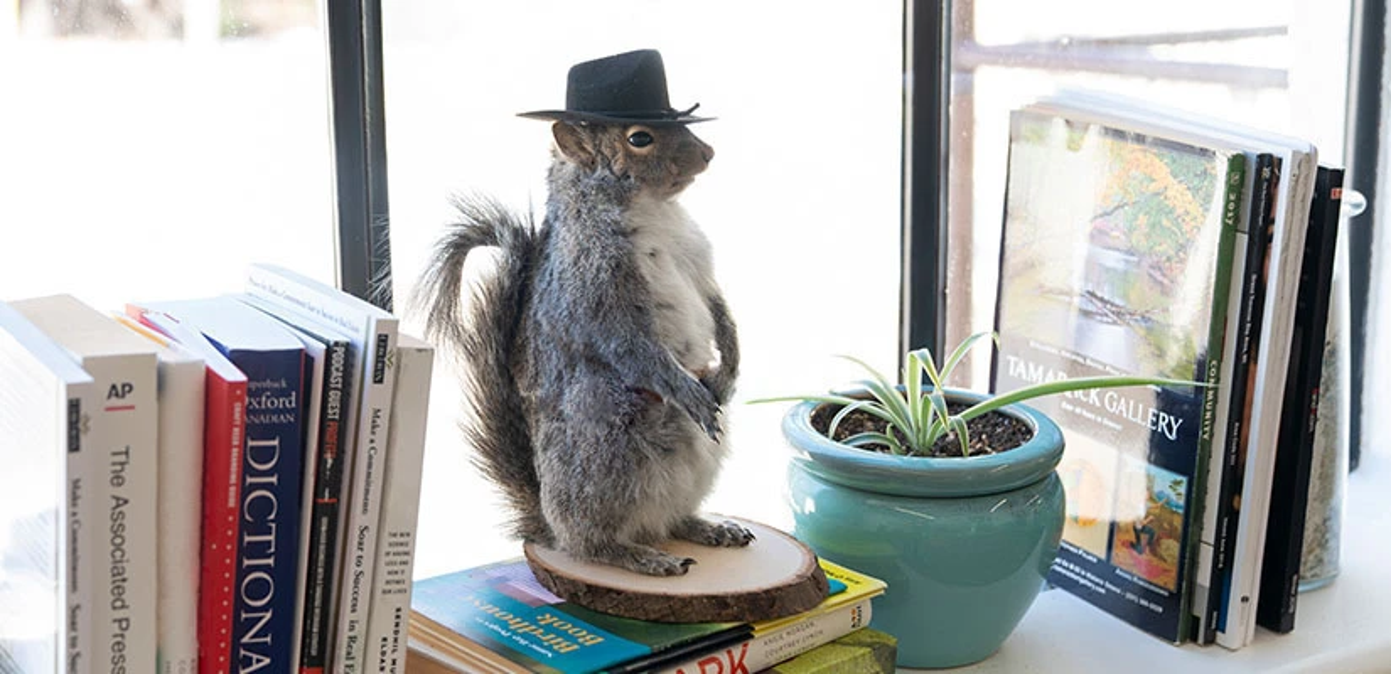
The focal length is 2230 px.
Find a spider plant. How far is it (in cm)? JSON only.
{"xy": [933, 403], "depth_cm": 122.5}
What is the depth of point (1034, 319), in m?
1.307
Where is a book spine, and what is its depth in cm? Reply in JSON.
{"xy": [1268, 403], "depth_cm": 121.2}
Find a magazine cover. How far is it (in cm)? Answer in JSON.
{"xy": [1120, 312], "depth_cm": 125.2}
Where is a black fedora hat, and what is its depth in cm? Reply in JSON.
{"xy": [619, 93], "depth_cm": 109.5}
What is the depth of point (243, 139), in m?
1.239
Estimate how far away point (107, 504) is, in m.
0.946
